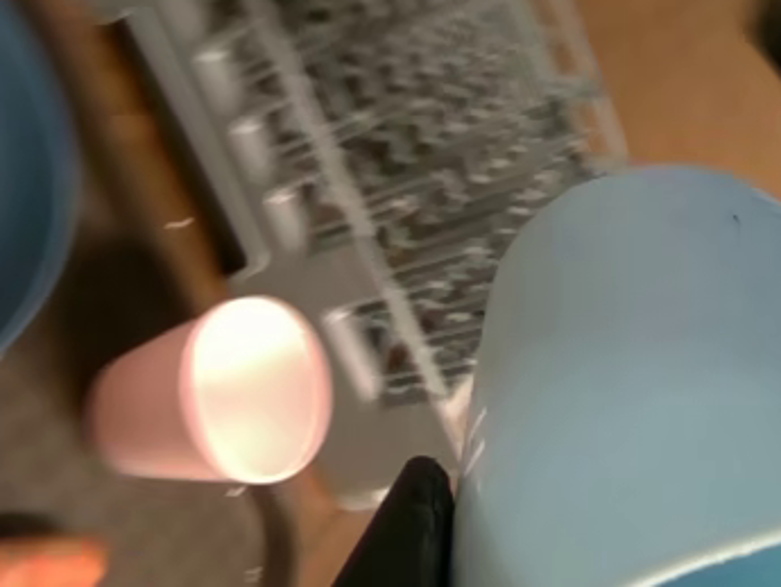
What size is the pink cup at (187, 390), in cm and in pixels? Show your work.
Real size ≈ 10.4 cm
Edges: (93, 390), (331, 390)
Size in the image = 331 − 93 = 238 px
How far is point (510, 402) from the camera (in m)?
0.076
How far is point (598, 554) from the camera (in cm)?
5.2
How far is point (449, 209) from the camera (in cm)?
62.7
